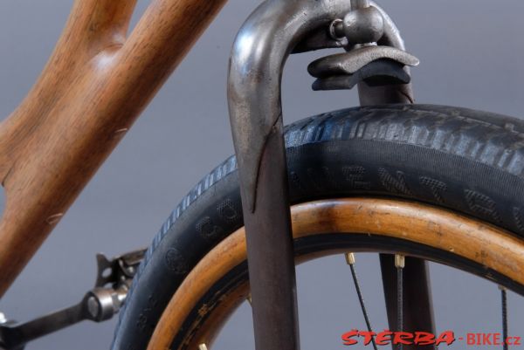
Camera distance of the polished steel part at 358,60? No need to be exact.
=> ~903mm.
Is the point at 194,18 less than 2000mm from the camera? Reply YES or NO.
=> YES.
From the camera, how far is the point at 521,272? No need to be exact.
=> ~840mm.
